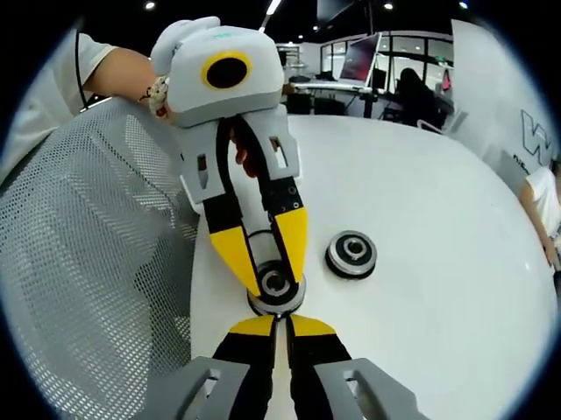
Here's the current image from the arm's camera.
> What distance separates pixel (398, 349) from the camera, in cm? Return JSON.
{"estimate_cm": 9.7}
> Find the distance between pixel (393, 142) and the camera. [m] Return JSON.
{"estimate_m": 0.385}
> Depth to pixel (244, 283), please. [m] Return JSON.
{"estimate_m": 0.110}
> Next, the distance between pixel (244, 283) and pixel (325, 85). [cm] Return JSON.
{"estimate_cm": 63.1}
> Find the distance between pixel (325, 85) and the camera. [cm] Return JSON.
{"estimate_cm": 47.3}
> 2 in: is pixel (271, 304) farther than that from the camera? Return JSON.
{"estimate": true}
